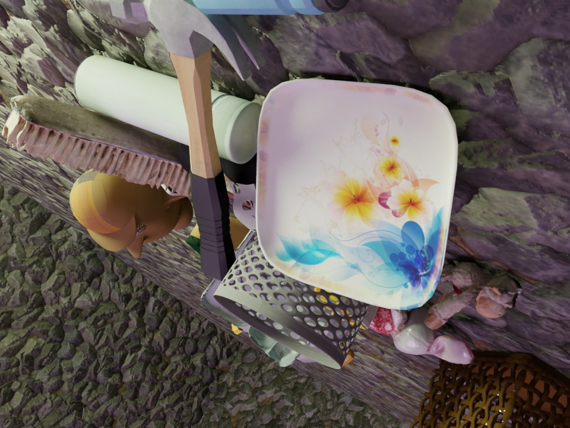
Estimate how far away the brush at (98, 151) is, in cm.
67.8
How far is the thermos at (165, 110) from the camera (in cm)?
60.5
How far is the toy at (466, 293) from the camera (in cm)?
63.4
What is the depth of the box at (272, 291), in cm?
84.0
